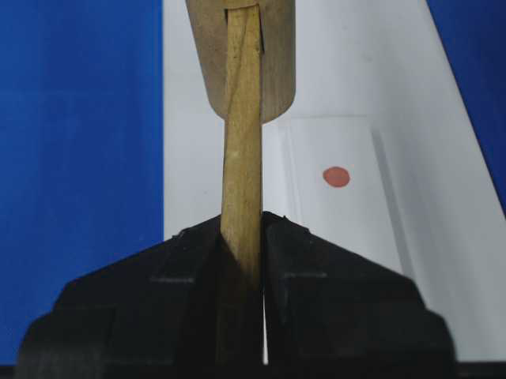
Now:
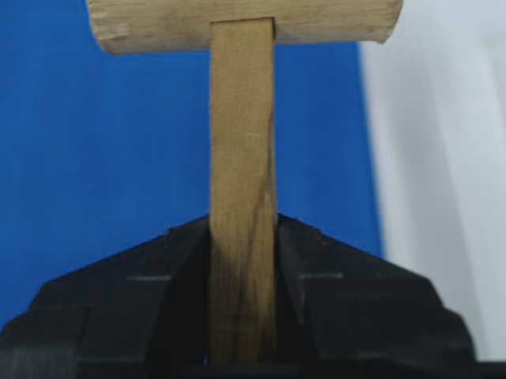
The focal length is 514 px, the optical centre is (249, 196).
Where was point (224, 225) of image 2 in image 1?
moved
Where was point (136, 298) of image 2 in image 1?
on the gripper
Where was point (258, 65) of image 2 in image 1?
moved
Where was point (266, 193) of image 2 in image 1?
moved
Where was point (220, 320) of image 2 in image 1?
moved
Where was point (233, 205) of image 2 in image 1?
moved
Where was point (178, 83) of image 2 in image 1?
out of view
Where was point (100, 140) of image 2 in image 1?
out of view
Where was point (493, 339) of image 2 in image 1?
out of view
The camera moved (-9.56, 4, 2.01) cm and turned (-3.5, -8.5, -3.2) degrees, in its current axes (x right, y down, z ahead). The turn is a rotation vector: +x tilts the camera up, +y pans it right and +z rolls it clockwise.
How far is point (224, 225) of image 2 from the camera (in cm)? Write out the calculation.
Match in image 1: it moved, so can't triangulate
Depth ~ 12.4 cm
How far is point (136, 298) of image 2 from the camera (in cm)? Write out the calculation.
Match in image 1: it moves with the camera, so can't triangulate
Depth ~ 7.6 cm
